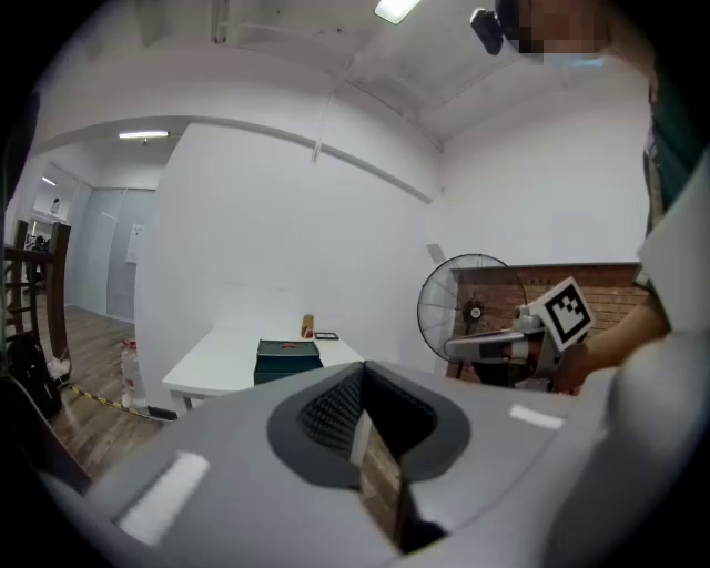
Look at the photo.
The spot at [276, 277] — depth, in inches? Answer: 37.6in.
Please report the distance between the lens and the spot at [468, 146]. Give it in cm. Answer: 138.7cm.
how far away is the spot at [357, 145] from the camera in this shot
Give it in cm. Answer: 115.4cm.
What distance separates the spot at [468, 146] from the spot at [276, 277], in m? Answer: 2.381m.
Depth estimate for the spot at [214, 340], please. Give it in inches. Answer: 25.5in.
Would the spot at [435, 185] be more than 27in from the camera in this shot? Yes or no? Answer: Yes.
